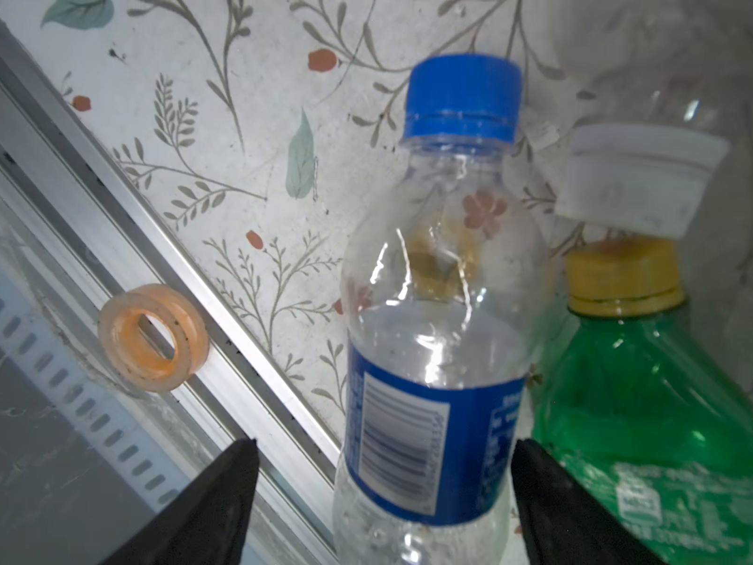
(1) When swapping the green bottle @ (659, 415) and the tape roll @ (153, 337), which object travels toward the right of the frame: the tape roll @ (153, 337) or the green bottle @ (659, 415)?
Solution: the tape roll
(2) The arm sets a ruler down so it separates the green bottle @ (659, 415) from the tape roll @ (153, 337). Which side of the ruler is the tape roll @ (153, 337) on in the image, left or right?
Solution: left
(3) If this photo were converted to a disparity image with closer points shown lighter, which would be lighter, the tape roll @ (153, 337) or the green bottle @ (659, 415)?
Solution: the green bottle
